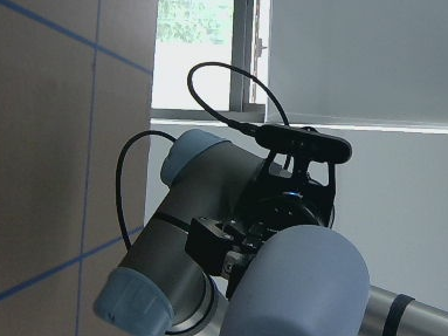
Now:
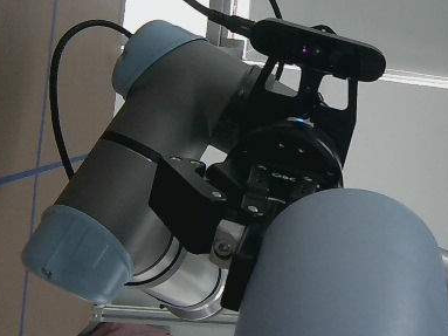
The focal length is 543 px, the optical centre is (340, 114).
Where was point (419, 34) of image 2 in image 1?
[429, 86]
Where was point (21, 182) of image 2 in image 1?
[69, 270]
